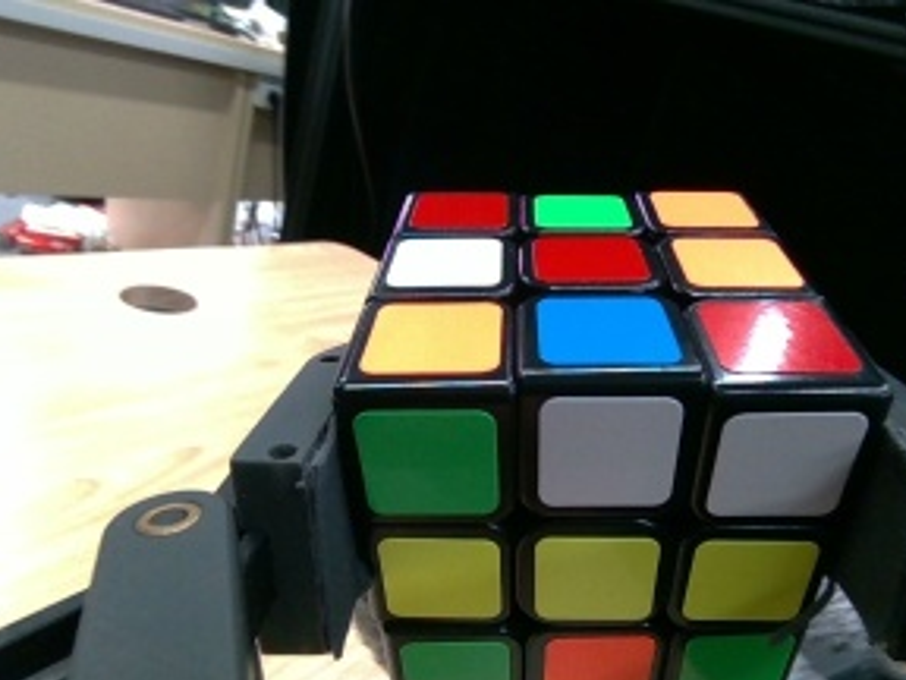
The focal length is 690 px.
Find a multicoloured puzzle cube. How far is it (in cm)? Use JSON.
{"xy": [599, 458], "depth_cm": 8.1}
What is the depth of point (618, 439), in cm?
8.0
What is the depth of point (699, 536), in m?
0.087
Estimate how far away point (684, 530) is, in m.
0.086
